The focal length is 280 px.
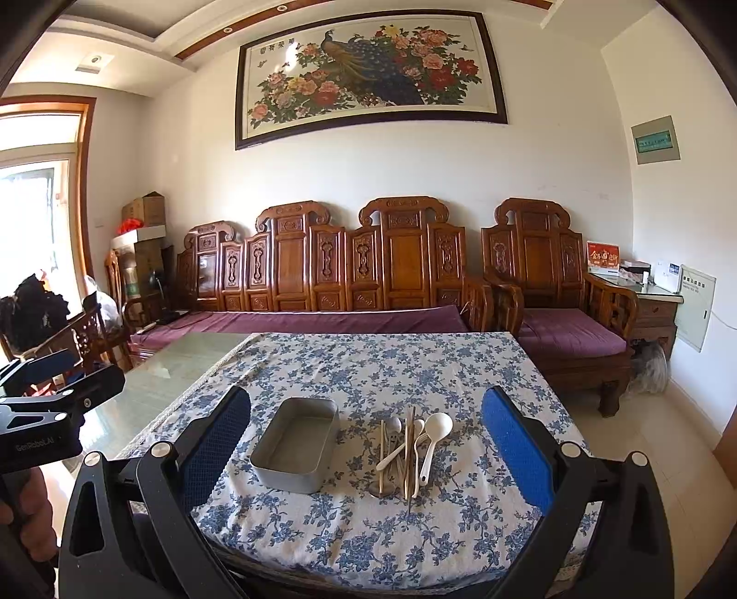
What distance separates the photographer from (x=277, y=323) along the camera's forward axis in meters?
1.516

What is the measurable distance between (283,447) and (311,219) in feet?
4.781

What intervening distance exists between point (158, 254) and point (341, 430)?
2156 mm

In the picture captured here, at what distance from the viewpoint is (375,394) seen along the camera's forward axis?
0.663m

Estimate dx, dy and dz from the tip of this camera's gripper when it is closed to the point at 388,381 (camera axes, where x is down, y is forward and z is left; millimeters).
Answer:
(144, 588, -54)

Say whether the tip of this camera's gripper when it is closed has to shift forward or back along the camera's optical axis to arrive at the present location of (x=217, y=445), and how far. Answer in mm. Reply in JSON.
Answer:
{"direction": "back", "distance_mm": 52}

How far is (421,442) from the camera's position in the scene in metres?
0.492

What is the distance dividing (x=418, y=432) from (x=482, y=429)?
13.3 cm

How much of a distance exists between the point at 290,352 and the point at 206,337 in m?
0.460

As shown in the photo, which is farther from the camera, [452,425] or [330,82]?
[330,82]

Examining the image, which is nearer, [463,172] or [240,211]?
[463,172]

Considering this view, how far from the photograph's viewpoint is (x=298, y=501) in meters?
0.374

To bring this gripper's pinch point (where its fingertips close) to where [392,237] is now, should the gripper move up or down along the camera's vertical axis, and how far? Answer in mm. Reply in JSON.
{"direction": "up", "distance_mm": 465}

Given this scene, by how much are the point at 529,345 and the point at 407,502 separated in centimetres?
89.0

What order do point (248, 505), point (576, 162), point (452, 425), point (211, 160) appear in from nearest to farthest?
point (248, 505) → point (452, 425) → point (576, 162) → point (211, 160)

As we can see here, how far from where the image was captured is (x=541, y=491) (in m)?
0.054

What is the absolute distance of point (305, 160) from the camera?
1608 millimetres

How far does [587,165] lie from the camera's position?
1260mm

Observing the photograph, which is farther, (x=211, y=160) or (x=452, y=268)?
(x=211, y=160)

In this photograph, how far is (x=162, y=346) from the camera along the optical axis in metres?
1.323

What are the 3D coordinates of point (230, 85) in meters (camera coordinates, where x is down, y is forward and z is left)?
(-1.732, 1.460, 1.049)

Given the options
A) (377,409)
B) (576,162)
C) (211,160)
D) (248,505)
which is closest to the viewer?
(248,505)

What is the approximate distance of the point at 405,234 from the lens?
1.587 m

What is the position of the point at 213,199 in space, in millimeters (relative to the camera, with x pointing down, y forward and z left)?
(-833, 1772, 1146)

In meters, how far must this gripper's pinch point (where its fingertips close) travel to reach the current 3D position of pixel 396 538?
0.334

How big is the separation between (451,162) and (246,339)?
145.7cm

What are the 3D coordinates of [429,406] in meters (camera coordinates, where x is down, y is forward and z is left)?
(0.213, 0.603, -0.140)
